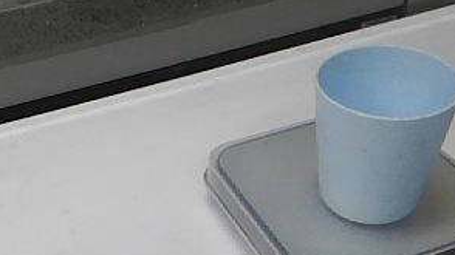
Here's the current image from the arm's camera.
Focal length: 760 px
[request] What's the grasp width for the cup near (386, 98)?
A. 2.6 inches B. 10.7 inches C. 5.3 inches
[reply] A
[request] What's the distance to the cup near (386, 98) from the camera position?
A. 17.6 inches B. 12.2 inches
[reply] A
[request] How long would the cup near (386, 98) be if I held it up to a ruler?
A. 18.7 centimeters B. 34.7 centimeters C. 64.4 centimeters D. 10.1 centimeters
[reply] D
